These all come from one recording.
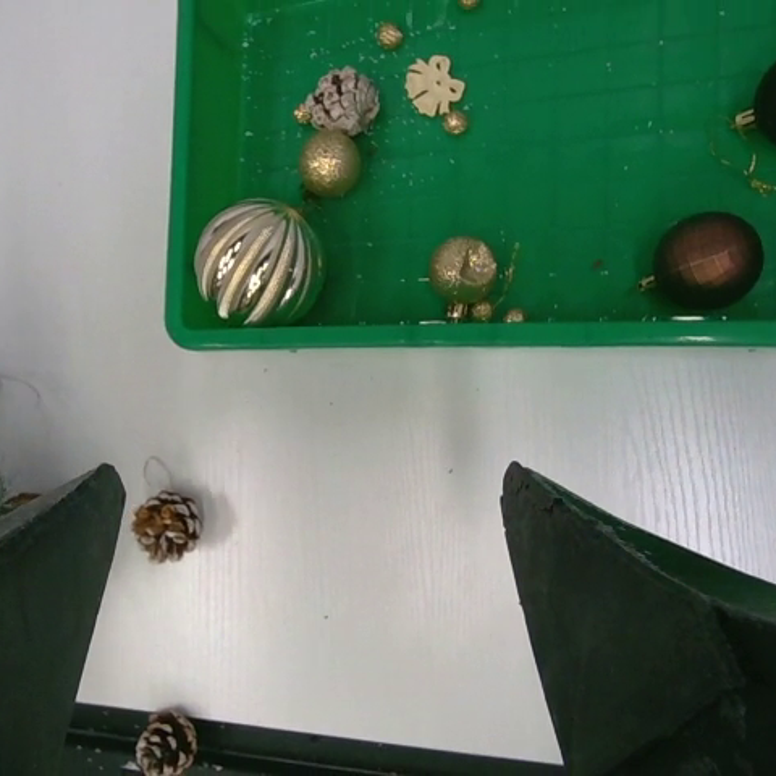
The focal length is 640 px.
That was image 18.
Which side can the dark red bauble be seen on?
Right
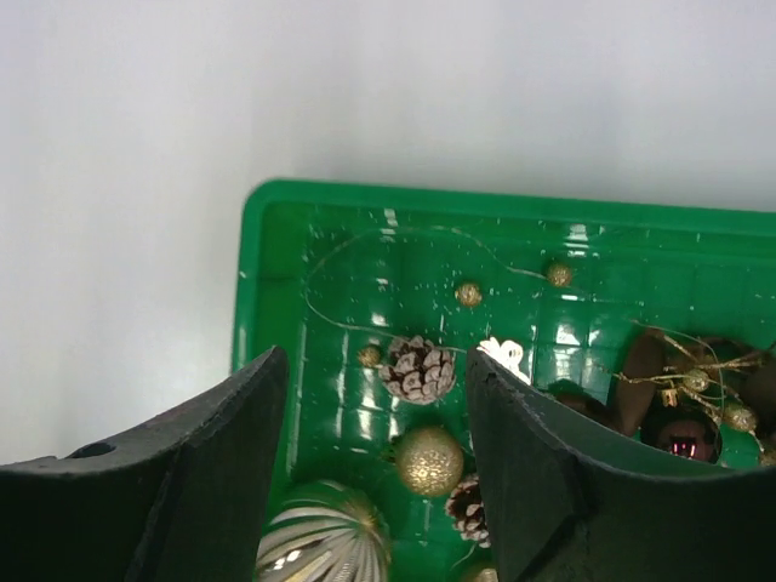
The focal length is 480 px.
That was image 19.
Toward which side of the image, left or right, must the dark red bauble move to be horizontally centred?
Left
